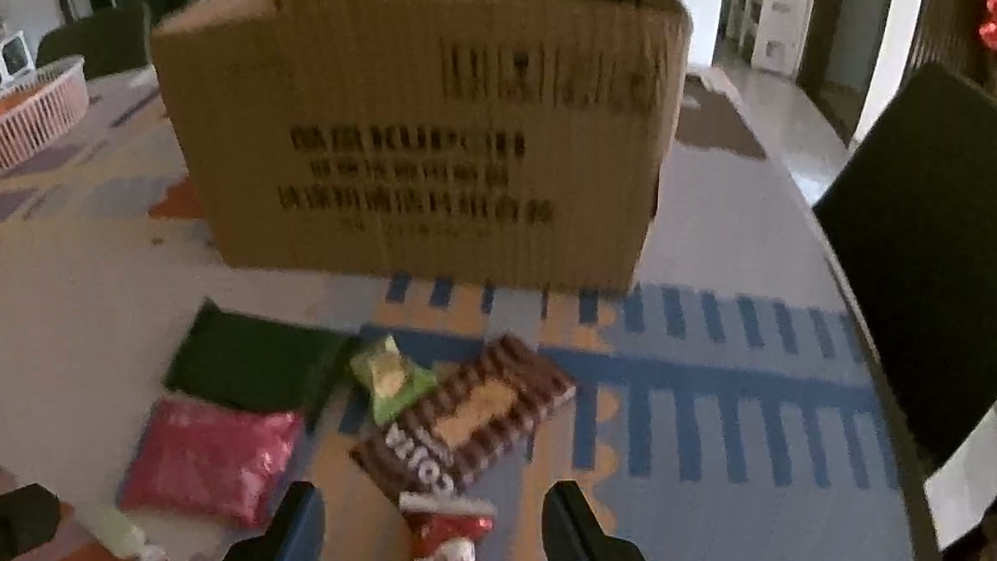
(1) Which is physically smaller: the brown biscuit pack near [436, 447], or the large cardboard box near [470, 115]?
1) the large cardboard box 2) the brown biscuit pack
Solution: 2)
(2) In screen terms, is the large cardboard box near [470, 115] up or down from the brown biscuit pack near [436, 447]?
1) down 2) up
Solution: 2)
